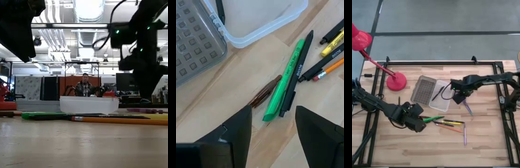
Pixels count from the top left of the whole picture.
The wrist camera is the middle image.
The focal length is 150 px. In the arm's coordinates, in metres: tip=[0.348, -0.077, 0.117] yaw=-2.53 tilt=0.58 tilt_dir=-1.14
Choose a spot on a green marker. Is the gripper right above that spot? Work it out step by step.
Green marker: pixel (285, 80)
Spot straight below the gripper: (258, 115)
Offset right in the picture ≈ 0.040 m
Offset up in the picture ≈ 0.053 m
Picture right, in the arm's axes = (cos(yaw), sin(yaw)) = (cos(-2.53), sin(-2.53)) = (-0.819, -0.574)
Picture up, in the arm's axes = (-sin(yaw), cos(yaw)) = (0.574, -0.819)
Move = offset right × picture right + offset up × picture up = 0.040 × (-0.819, -0.574) + 0.053 × (0.574, -0.819) = (-0.002, -0.066) m
Target = tip + move = (0.348, -0.077) + (-0.002, -0.066) = (0.346, -0.143) m
Length of the move = √((-0.002)² + (-0.066)²) = 0.066 m
Lined up (within 0.02 m)? 0.066 ≥ 0.02, so no
